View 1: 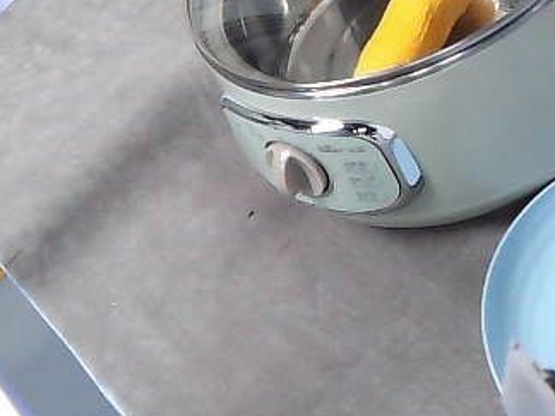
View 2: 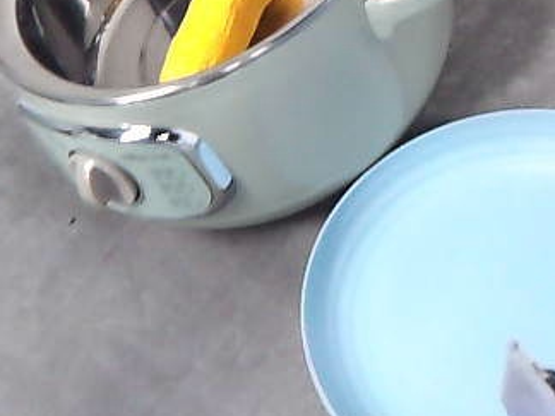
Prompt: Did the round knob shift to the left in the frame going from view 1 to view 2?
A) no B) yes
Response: B

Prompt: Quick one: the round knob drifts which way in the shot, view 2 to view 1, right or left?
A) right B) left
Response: A

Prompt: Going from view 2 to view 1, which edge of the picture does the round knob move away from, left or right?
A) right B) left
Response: B

